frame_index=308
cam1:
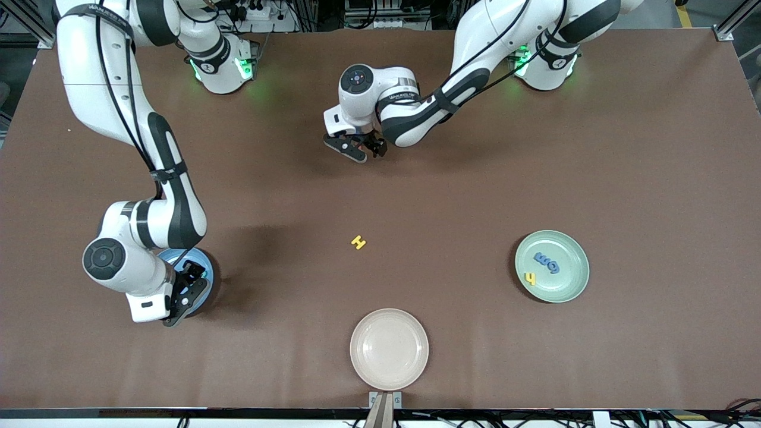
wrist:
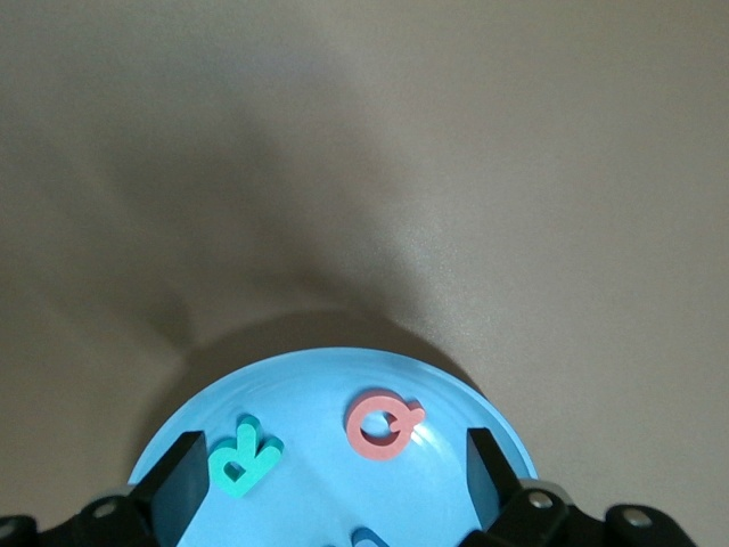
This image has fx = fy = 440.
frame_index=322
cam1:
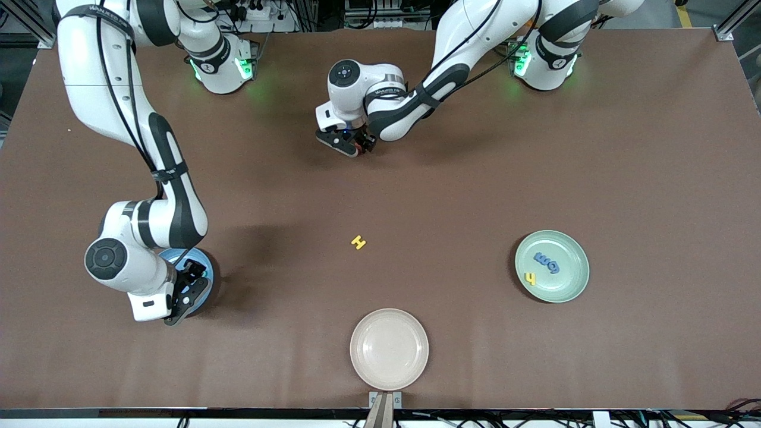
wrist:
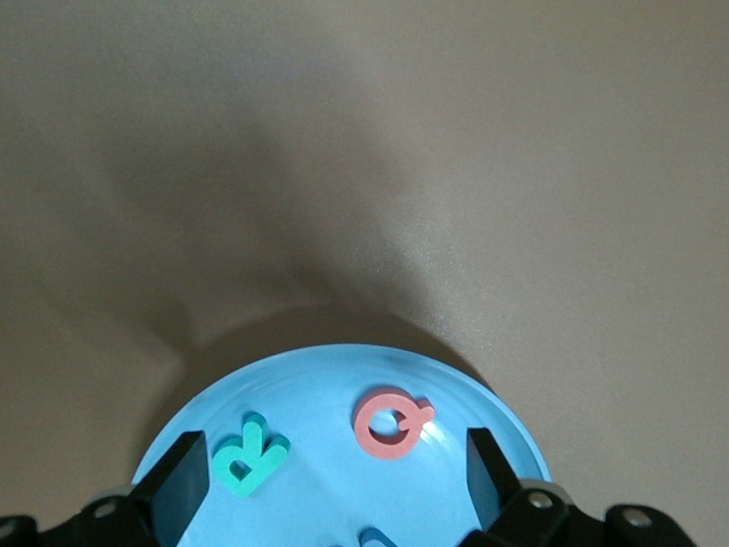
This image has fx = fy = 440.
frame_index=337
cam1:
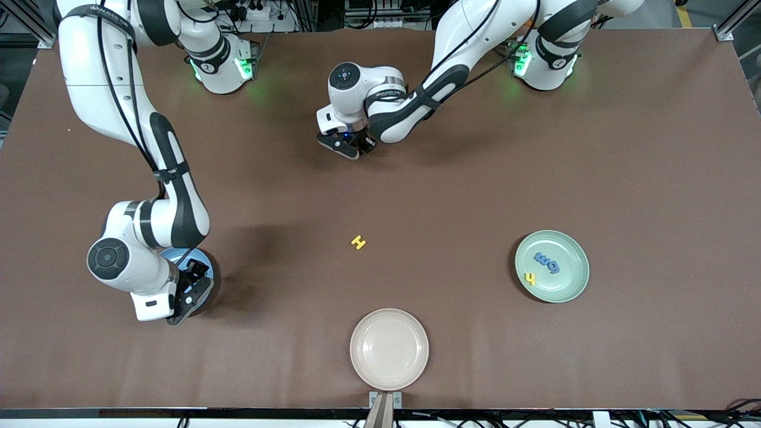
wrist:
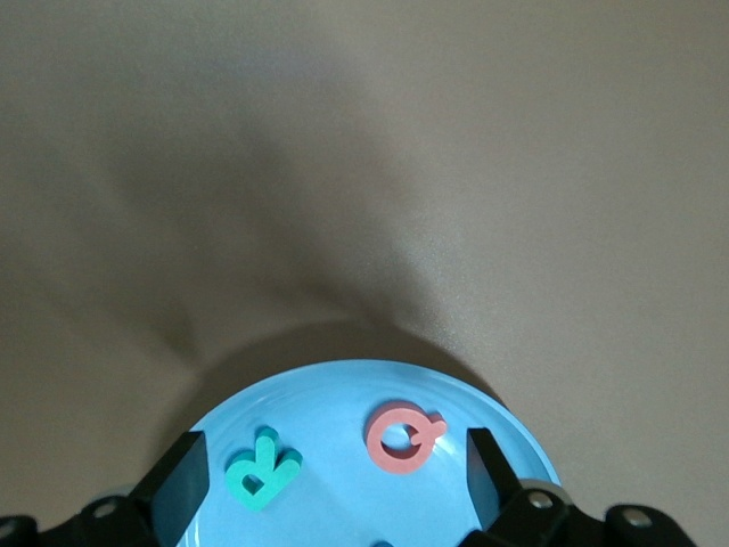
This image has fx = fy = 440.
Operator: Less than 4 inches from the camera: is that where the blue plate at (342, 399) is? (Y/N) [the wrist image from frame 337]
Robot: N
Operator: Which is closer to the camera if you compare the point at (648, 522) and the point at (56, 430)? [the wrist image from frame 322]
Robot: the point at (648, 522)
